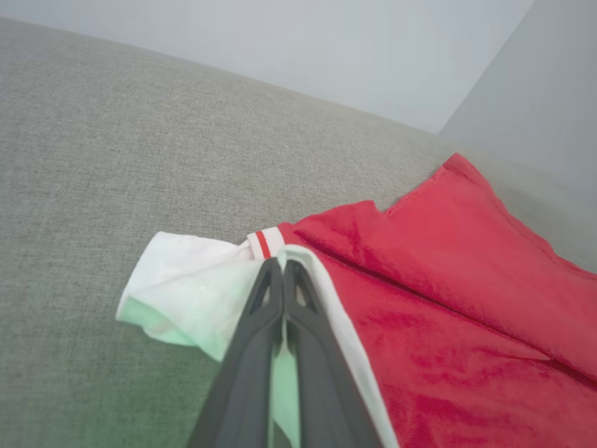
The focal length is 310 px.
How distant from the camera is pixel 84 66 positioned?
248 millimetres

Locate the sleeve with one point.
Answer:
[183, 280]

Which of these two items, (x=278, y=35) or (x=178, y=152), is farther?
(x=278, y=35)

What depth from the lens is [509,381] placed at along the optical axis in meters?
0.169

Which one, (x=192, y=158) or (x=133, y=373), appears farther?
(x=192, y=158)

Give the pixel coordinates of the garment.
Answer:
(481, 280)

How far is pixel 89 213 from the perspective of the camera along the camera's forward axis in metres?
0.154

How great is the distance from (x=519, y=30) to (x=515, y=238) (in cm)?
52.3

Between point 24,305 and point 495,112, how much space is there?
85.3 centimetres

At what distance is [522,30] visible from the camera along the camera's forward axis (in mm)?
562

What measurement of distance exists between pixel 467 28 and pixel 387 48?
0.488ft

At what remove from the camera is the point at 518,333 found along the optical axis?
180 millimetres

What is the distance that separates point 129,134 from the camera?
20.1 centimetres

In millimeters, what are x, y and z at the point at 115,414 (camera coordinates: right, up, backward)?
(-69, -72, -113)

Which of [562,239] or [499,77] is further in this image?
[499,77]

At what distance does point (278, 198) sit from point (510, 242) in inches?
7.96

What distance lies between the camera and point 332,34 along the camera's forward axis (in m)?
0.531

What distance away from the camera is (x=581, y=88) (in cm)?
67.4

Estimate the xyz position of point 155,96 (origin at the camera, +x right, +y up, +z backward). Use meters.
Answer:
(-0.118, 0.105, -0.245)
